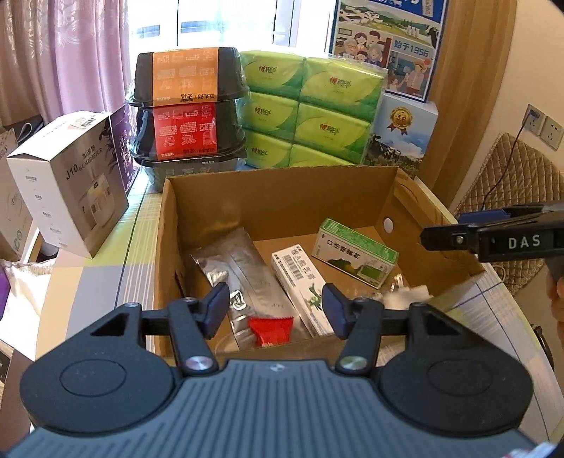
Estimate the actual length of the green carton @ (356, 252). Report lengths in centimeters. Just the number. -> 11.6
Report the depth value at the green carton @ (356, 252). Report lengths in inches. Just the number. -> 13.5
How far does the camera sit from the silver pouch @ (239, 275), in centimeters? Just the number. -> 30.0
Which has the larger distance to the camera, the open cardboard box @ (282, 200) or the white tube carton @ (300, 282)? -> open cardboard box
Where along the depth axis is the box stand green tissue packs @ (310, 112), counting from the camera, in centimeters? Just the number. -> 42.4
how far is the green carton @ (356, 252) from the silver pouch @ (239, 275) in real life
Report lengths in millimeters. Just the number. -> 158
